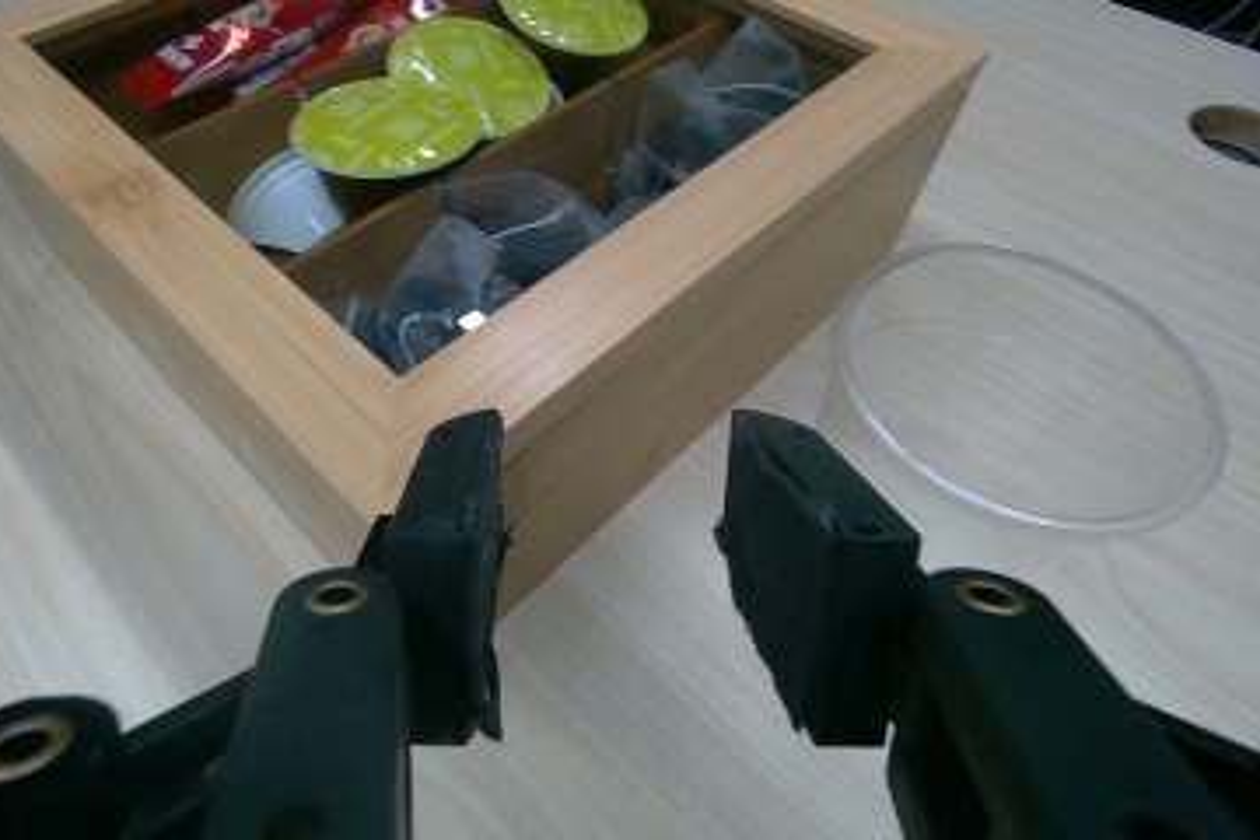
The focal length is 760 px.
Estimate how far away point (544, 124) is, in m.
0.223
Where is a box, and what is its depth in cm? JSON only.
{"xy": [624, 355], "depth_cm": 16.5}
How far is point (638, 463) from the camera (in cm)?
21.8
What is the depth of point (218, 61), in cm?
23.8
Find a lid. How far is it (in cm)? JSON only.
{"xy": [383, 127], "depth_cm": 20.8}
